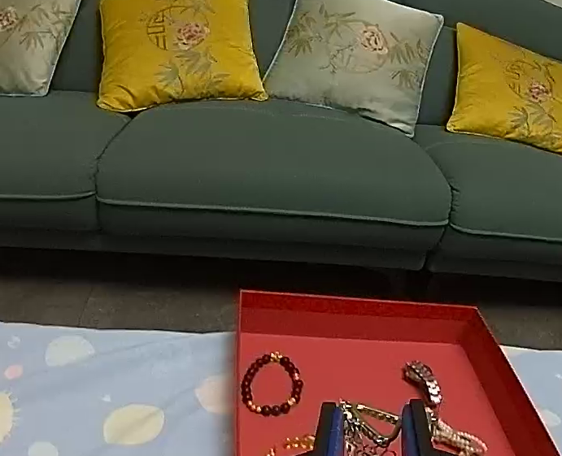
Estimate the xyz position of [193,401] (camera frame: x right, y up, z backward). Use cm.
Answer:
(-7.5, -13.8, -39.1)

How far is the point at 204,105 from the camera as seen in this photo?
46.08 inches

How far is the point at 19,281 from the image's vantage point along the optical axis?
44.82 inches

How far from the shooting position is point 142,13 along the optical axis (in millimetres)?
1209

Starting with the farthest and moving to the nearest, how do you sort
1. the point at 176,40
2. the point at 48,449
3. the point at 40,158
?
the point at 176,40
the point at 40,158
the point at 48,449

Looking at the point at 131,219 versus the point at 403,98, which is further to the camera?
the point at 403,98

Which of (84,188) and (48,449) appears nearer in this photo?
(48,449)

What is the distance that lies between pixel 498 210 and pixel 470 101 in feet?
1.461

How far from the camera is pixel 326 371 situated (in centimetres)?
44.2

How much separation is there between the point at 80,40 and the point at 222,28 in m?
0.406

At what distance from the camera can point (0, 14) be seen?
113.8cm

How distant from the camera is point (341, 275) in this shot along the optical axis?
132.1 cm

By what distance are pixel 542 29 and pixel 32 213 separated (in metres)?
1.599

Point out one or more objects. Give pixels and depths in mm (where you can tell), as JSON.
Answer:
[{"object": "gold filigree necklace", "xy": [363, 449]}, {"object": "red tray", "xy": [523, 400], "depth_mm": 368}, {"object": "dark red bead bracelet", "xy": [272, 385]}, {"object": "green sofa", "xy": [250, 156], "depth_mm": 974}, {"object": "pearl strand", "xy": [458, 440]}]

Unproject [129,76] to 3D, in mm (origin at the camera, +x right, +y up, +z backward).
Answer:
(-376, 370, -1158)

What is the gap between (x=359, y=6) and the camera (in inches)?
50.21

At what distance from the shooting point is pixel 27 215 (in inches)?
35.62

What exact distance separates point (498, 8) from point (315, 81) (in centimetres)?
72.1
